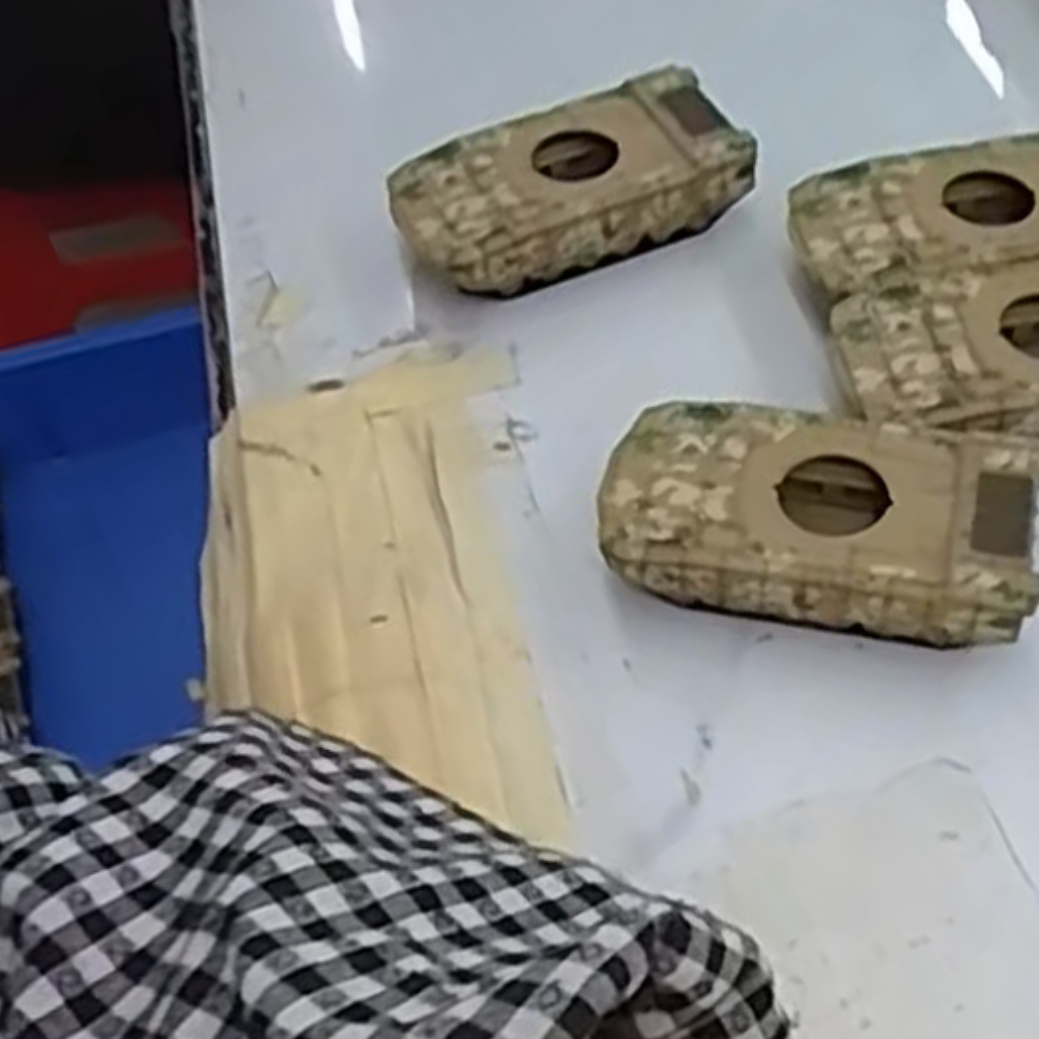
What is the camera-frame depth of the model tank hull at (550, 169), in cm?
38.7
